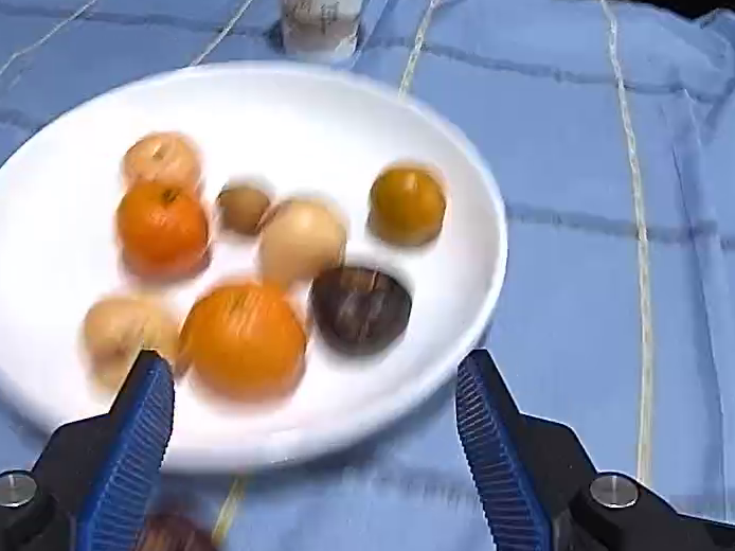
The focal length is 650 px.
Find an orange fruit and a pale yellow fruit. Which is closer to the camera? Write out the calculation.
Orange fruit: pixel (246, 340), depth ≈ 23.1 cm
Pale yellow fruit: pixel (304, 235), depth ≈ 28.1 cm
Depths: 23.1 < 28.1
Closer to the camera: orange fruit
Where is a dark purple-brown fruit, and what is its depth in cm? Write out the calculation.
Position in the image: (357, 307)
Edges: (361, 267), (361, 356)
Size in pixels = 356 - 267 = 89 px
Physical size ≈ 3.6 cm
Depth = focal length × physical size / size in pixels = 650 × 3.6 / 89 = 26.3 cm
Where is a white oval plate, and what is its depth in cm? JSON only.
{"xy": [39, 254], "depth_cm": 30.1}
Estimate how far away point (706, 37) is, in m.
0.50
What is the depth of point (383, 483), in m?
0.23
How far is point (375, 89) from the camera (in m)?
0.37
